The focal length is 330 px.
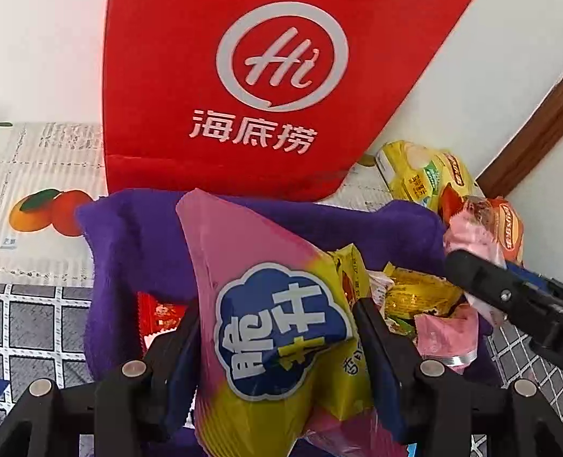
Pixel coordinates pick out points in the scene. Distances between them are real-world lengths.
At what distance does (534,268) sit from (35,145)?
0.851 m

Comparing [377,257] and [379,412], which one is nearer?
[379,412]

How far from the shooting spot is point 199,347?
0.297ft

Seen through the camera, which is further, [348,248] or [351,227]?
[351,227]

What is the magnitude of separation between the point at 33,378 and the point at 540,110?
0.819m

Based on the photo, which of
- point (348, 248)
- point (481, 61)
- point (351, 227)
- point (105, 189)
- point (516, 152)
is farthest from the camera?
point (516, 152)

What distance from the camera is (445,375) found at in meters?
0.071

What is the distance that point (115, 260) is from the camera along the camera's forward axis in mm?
203

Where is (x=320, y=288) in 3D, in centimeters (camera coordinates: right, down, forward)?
(1.0, 1.6, 8.8)

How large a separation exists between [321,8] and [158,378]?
7.69 inches

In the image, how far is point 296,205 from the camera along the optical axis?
28.9 cm

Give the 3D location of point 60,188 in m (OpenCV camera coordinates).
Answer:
(-0.201, -0.035, 0.251)

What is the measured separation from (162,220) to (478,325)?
295 mm

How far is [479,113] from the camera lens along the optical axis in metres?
0.461

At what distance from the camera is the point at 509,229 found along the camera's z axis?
38.8 cm

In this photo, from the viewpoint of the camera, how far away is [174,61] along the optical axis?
0.577ft

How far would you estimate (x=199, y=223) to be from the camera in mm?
101

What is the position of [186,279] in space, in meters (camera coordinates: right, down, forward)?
(-0.073, 0.039, 0.244)

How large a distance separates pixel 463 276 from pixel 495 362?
0.891 ft

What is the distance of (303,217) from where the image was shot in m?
0.292

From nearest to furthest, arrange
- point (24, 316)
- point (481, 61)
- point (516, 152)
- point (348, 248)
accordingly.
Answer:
point (348, 248) < point (24, 316) < point (481, 61) < point (516, 152)

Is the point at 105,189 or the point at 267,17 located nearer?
the point at 267,17

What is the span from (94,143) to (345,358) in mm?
316
